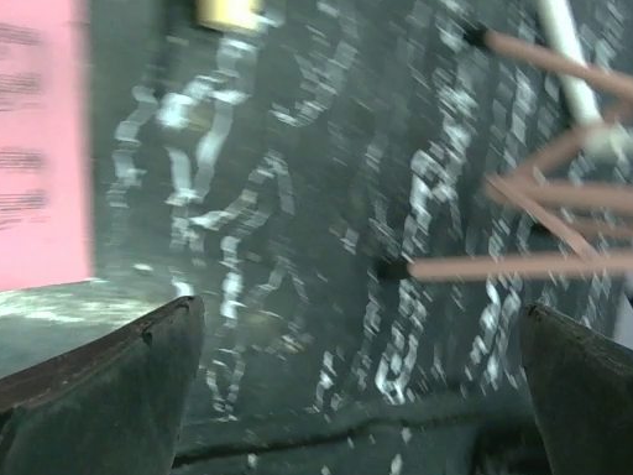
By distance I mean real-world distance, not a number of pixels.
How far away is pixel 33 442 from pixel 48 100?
0.23 m

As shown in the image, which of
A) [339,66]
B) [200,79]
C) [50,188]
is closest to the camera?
[50,188]

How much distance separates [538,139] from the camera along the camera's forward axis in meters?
0.55

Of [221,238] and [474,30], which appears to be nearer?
[221,238]

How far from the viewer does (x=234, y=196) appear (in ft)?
1.11

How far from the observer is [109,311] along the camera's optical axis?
302 millimetres

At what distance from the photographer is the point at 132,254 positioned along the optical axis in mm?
305

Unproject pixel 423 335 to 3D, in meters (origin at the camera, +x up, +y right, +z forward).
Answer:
(-0.090, 0.099, 0.483)

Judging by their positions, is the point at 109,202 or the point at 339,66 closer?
the point at 109,202

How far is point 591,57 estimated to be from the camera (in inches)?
23.58

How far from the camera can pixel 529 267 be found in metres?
0.37

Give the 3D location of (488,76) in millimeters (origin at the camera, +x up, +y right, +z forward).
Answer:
(149, 160, 482)

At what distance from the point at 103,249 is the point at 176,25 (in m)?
0.13

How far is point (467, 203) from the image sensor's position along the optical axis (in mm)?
493

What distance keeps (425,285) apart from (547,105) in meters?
0.25

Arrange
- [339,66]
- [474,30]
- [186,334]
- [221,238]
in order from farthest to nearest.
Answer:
[474,30] → [339,66] → [221,238] → [186,334]

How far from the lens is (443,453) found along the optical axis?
0.54 m

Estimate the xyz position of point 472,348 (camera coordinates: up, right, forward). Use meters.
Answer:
(-0.114, 0.162, 0.538)

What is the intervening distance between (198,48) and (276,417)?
25.3cm

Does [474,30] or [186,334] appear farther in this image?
[474,30]

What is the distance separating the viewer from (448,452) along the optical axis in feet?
1.78

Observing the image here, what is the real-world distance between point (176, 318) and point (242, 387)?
25.1 cm

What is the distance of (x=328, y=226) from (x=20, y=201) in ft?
0.64
